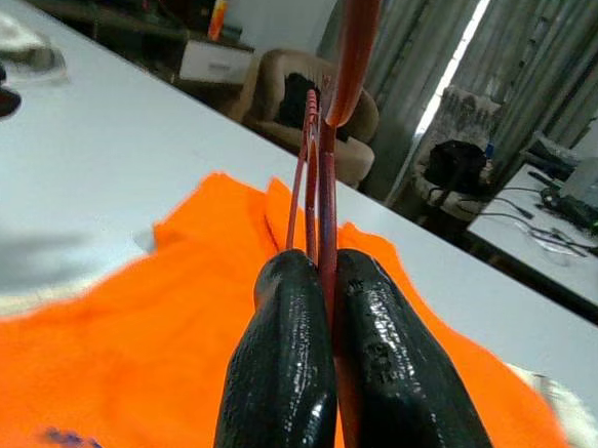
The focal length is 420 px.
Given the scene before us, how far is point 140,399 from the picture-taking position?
23.2cm

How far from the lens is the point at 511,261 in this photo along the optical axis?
73.2 cm

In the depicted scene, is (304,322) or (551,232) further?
(551,232)

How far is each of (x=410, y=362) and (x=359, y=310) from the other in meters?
0.013

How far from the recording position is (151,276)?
1.023 ft

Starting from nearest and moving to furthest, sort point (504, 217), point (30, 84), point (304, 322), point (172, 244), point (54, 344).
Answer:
1. point (304, 322)
2. point (54, 344)
3. point (172, 244)
4. point (30, 84)
5. point (504, 217)

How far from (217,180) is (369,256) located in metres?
0.460

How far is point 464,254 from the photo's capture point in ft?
2.158

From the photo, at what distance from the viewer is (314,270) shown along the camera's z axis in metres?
0.081

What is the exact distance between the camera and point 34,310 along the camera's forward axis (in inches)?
10.74

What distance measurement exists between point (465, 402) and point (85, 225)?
0.420 meters

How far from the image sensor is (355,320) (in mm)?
70

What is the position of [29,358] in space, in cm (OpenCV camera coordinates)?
(-15.3, 7.6, 23.1)

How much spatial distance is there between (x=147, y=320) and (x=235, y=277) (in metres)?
0.090

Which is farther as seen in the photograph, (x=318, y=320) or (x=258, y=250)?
(x=258, y=250)

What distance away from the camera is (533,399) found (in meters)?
0.323

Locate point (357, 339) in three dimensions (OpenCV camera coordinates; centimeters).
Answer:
(0.9, 1.9, 6.7)

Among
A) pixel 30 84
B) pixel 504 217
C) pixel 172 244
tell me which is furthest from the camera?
pixel 504 217

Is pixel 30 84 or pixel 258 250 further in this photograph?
pixel 30 84

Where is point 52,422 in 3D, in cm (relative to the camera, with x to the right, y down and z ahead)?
(-12.6, 10.2, 20.9)

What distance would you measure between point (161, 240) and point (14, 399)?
172 millimetres

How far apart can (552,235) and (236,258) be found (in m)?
0.810

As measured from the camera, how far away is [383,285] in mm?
75
